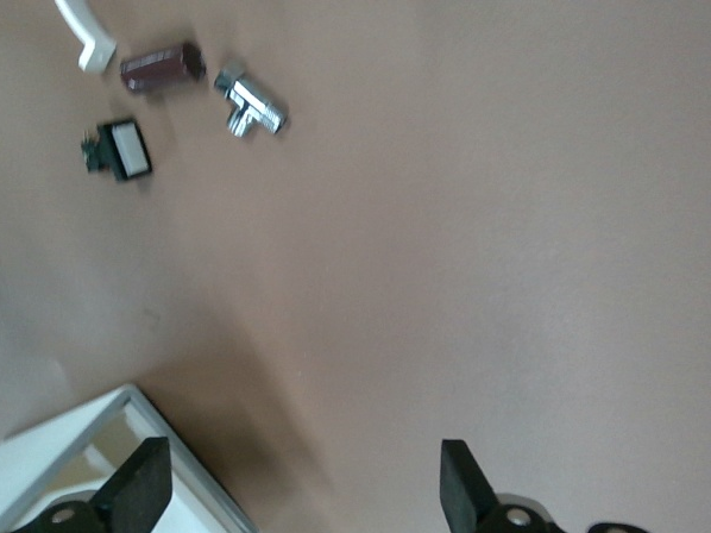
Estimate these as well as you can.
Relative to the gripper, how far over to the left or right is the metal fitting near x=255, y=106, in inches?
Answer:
2.0 in left, more or less.
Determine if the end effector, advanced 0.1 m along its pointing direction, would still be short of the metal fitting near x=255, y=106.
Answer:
yep
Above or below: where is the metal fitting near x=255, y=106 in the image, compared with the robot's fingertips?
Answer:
The metal fitting near x=255, y=106 appears above the robot's fingertips in the image.
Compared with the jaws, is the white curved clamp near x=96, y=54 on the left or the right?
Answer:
Left, no doubt.
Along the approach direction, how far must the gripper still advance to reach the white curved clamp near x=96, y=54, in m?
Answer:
0.224 m from the fingertips.
